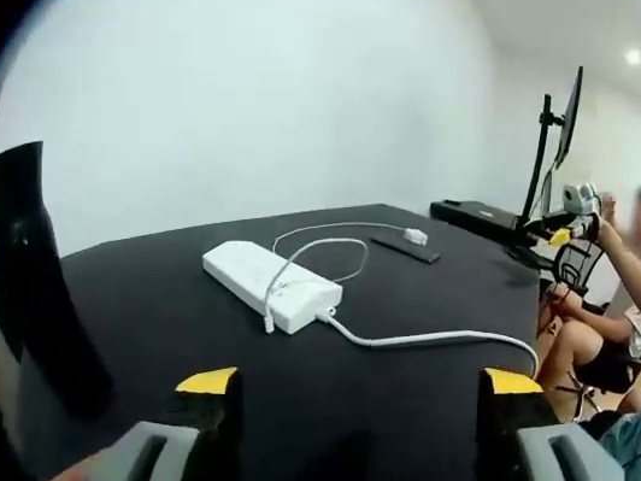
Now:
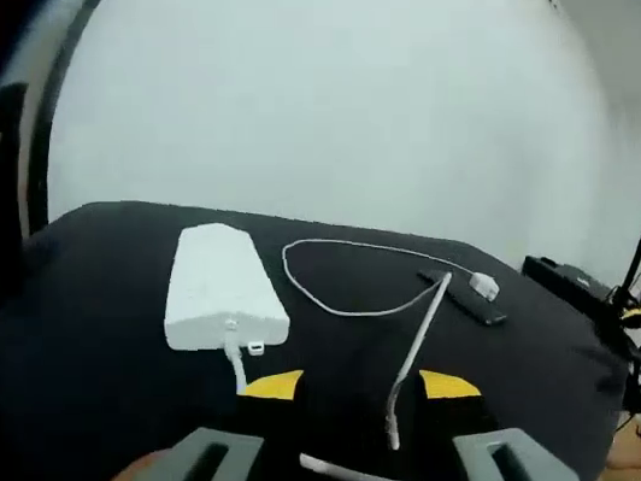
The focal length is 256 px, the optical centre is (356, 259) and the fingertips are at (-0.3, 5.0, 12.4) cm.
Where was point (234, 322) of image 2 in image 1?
[320, 299]
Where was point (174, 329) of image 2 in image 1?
[294, 319]
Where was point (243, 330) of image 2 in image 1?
[325, 302]
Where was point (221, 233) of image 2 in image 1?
[243, 247]
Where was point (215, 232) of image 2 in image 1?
[238, 247]
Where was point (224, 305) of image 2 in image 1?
[311, 291]
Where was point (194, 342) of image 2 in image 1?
[301, 323]
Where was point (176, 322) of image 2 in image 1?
[294, 313]
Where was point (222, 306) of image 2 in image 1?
[310, 292]
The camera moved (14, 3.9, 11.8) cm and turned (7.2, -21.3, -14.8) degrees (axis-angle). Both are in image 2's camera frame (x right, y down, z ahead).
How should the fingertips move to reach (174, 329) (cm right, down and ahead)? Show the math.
In image 1: (294, 319)
Lens distortion: too large to triangulate
Depth ≈ 14.2 cm
Right of the camera ≈ -12.9 cm
Down from the camera ≈ 5.0 cm
Offset = (right, down, depth) - fingertips = (-12.9, 5.0, 14.2) - (-0.3, 5.0, 12.4) = (-12.6, 0.0, 1.8) cm
Between the fingers? no
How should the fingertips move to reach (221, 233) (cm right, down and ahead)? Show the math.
In image 1: (243, 247)
Lens distortion: significant, but it mostly cancels in the depth
With the camera's turn undone = (243, 247) rotated by (-7.2, 21.3, 14.8) degrees = (346, 265)
Parallax in x = 346 - 221 = 125 px
Pixels from centre = 346 - 356 = -10 px
Depth = (focal length · move right - pixels from centre · move ahead) / parallax = (256 · 14 - (-10) · 11.8) / 125 = (3584 - (-118)) / 125 = 3702 / 125 = 29.6 cm
Right of the camera ≈ -17.4 cm
Down from the camera ≈ -3.4 cm
Offset = (right, down, depth) - fingertips = (-17.4, -3.4, 29.6) - (-0.3, 5.0, 12.4) = (-17.1, -8.4, 17.2) cm
Between the fingers? no
